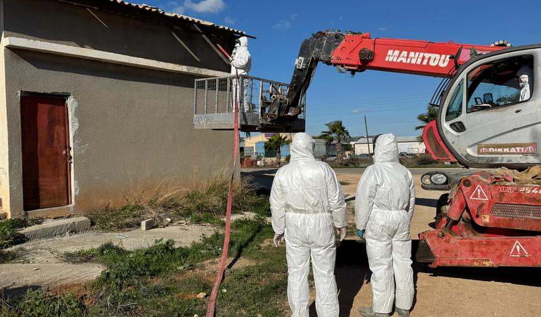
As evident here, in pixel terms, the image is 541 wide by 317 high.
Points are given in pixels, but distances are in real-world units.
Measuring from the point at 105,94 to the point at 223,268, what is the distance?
16.8ft

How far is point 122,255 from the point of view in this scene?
5.46m

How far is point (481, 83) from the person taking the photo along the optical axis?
540 centimetres

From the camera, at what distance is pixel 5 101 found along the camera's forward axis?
258 inches

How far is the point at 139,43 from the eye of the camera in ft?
28.0

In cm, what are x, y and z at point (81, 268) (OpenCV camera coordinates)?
(-255, 149, 493)

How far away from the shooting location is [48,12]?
281 inches

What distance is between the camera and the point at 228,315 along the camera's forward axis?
12.6 feet

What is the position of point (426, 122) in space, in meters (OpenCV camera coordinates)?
(10.52, -2.44, 24.69)

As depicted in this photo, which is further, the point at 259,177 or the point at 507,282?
the point at 259,177

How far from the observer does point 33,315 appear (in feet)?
11.0

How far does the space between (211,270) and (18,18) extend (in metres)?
5.88

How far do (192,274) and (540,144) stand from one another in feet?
16.0

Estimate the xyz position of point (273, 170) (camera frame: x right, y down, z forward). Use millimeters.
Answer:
(210, 863, 27078)

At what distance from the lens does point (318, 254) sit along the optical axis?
11.8 ft

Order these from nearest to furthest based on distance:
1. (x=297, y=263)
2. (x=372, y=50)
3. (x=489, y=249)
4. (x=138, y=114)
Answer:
(x=297, y=263), (x=489, y=249), (x=372, y=50), (x=138, y=114)

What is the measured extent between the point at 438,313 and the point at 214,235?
385 centimetres

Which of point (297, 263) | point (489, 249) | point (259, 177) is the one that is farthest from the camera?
point (259, 177)

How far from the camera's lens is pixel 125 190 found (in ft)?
27.3

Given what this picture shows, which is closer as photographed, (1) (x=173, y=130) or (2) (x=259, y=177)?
(1) (x=173, y=130)

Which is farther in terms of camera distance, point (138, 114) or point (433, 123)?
point (138, 114)

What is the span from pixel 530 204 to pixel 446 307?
4.98 feet

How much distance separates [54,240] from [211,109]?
5.01m
